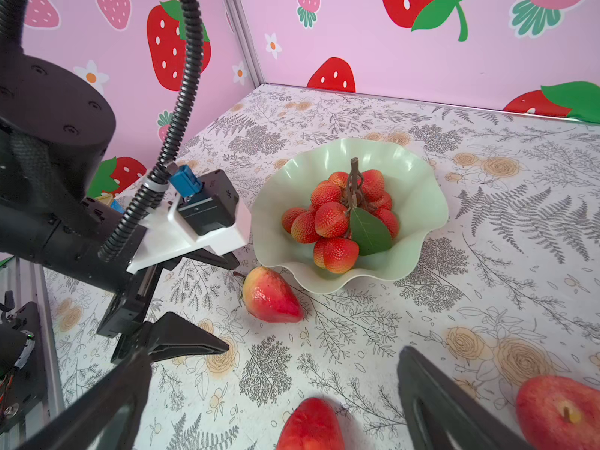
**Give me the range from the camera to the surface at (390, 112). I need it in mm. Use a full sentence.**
Seen from the camera, the surface at (390, 112) lies at a depth of 511mm.

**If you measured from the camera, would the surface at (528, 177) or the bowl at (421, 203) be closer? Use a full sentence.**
Out of the surface at (528, 177) and the bowl at (421, 203), closest to the camera is the bowl at (421, 203).

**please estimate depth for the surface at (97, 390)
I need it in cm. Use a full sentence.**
Seen from the camera, the surface at (97, 390) lies at a depth of 6.7cm.

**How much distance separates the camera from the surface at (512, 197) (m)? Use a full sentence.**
In this image, the depth of the surface at (512, 197) is roughly 0.338m.

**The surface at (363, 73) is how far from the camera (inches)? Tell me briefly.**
The surface at (363, 73) is at a depth of 22.7in.

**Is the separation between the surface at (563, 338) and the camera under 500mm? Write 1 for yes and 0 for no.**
1

